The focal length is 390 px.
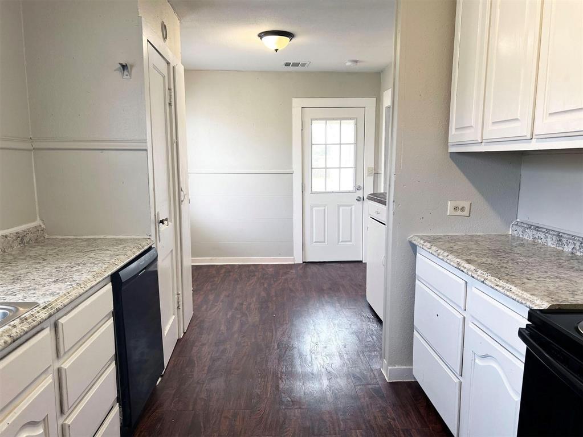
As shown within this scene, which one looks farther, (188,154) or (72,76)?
(188,154)

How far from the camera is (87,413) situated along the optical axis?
1388 millimetres

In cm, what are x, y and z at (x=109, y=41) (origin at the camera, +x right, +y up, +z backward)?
(-93, 90, -201)

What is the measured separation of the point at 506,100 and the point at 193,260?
13.5ft

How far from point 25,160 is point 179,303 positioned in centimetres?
135

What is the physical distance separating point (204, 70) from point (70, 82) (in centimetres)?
283

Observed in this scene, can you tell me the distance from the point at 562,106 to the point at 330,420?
1.69 m

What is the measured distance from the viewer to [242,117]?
187 inches

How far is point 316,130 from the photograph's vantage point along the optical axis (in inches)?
190

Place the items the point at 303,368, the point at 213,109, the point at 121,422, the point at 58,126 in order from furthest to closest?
the point at 213,109, the point at 303,368, the point at 58,126, the point at 121,422

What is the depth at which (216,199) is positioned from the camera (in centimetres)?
485

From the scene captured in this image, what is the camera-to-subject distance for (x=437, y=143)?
85.8 inches

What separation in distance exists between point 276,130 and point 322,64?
36.6 inches

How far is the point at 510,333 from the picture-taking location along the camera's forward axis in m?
1.29

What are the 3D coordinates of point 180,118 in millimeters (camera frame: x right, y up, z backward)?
(-802, 720, -2838)

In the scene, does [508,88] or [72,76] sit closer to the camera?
[508,88]

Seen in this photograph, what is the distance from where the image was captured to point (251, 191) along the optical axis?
486cm

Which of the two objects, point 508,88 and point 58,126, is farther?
point 58,126

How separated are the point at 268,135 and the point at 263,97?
0.46 m

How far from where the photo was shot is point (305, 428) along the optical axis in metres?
1.91

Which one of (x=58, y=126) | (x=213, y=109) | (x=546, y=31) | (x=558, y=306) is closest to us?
(x=558, y=306)

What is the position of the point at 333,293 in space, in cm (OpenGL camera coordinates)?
(42, -74, -388)

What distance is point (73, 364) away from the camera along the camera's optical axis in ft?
4.23
